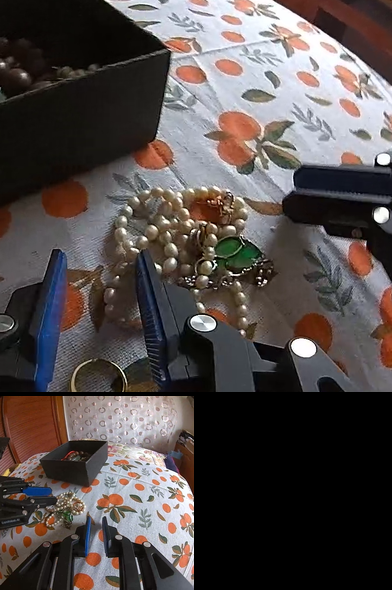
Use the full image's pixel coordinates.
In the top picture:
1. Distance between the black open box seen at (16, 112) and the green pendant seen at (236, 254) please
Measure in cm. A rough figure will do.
10 centimeters
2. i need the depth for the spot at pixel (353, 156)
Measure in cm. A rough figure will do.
21 centimeters
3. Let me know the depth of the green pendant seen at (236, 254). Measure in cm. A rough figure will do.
14 centimeters
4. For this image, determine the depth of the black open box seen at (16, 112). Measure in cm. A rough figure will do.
9 centimeters
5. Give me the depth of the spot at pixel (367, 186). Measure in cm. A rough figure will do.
15 centimeters
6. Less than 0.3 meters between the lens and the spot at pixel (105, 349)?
yes
